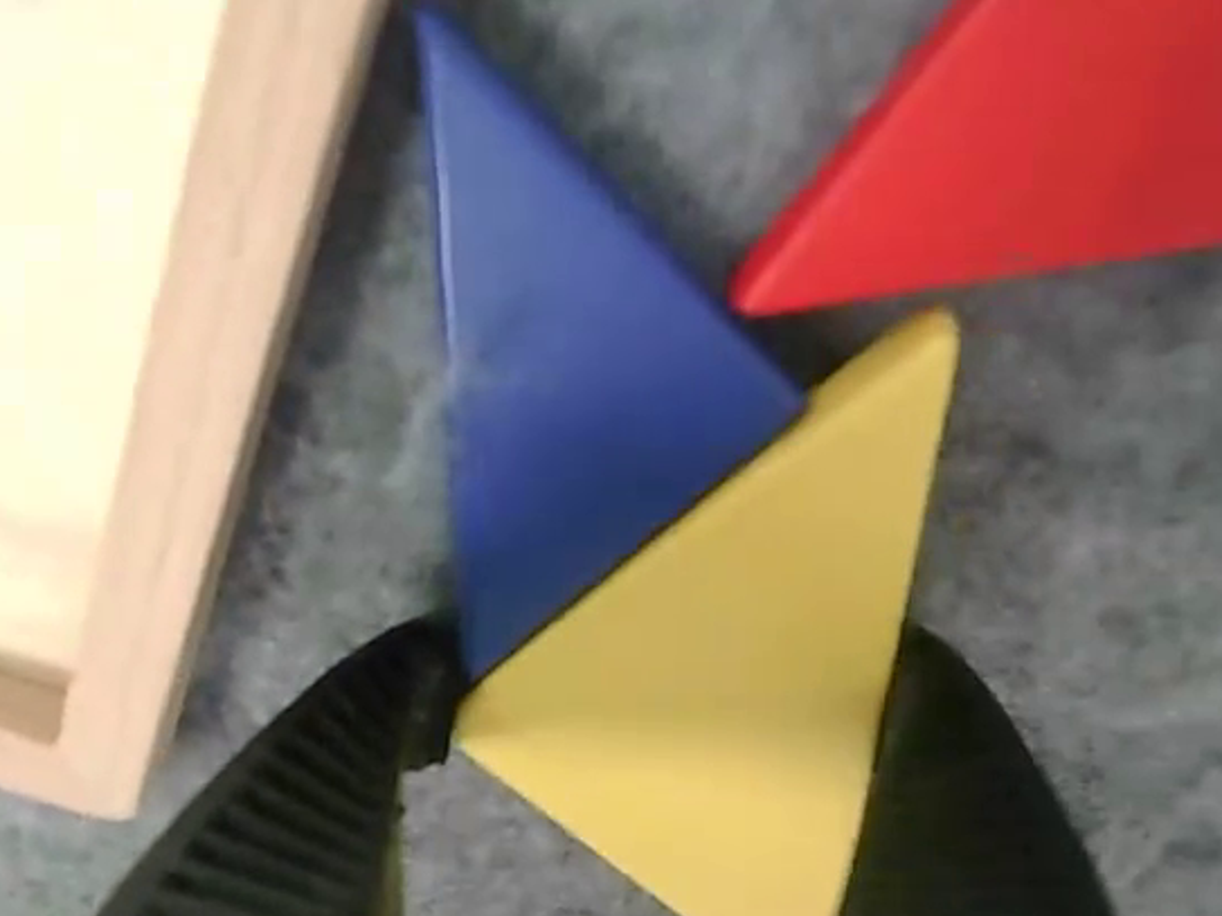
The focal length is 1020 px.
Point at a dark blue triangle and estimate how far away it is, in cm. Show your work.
Position in the image: (559, 367)
Edge pixels: (445, 346), (737, 327)
Size in the image = sqrt((737 - 445)^2 + (346 - 327)^2) = 293 px
True size ≈ 2.7 cm
Depth = focal length * true size / size in the image = 1020 * 2.7 / 293 = 9.4 cm
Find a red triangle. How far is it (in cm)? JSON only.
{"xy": [1074, 140], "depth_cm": 8.4}
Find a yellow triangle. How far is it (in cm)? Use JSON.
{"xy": [714, 683], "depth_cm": 10.7}
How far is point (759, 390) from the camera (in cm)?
9.6
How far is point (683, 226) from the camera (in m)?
0.10
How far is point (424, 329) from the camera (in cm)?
10.2
